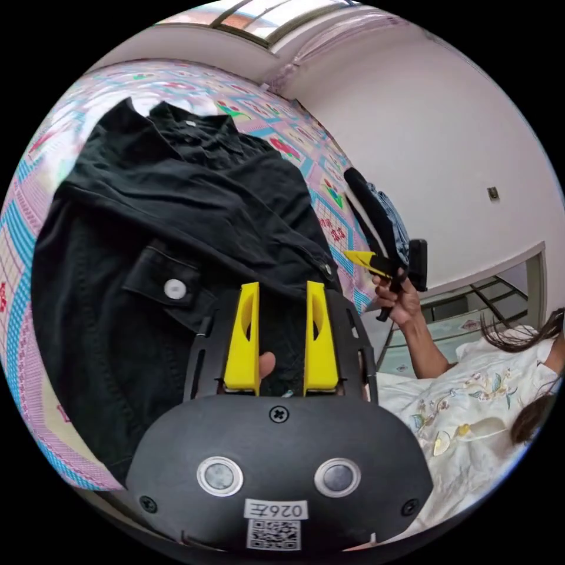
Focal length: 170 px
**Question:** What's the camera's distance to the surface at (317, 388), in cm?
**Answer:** 6.3 cm

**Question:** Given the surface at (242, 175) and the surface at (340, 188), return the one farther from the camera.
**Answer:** the surface at (340, 188)

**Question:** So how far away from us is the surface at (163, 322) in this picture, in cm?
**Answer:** 13.6 cm

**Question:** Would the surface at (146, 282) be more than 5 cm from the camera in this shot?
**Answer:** yes

